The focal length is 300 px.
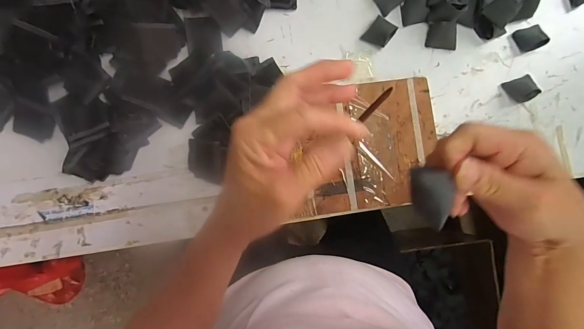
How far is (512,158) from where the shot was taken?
0.624ft

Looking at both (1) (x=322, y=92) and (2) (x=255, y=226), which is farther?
(1) (x=322, y=92)

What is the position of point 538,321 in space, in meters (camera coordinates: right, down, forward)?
(0.212, 0.135, 0.257)

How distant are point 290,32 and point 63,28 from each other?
0.302m

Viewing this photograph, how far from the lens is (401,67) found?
1.469 ft

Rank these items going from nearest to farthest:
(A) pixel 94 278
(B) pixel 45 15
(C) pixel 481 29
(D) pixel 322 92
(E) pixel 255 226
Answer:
(E) pixel 255 226 → (D) pixel 322 92 → (B) pixel 45 15 → (C) pixel 481 29 → (A) pixel 94 278

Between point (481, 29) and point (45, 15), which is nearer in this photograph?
point (45, 15)

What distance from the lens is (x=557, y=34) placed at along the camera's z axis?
0.463 m

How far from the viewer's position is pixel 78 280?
1057 mm

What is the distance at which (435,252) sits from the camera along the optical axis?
1.079 meters

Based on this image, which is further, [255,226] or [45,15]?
[45,15]

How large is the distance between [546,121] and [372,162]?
281 millimetres

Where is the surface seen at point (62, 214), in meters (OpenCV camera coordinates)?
(-0.314, 0.068, 0.408)

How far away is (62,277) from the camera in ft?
3.330

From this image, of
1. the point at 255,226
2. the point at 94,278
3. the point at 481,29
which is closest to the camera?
the point at 255,226

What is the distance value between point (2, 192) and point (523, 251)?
0.607m

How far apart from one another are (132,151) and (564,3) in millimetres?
690

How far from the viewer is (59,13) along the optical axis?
1.269ft

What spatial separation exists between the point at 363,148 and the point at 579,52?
0.373 metres

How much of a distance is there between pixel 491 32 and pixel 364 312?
1.426ft

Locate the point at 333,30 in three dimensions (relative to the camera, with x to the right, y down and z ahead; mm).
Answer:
(63, -202, 450)

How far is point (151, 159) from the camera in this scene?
1.381 ft

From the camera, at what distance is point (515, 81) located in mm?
447
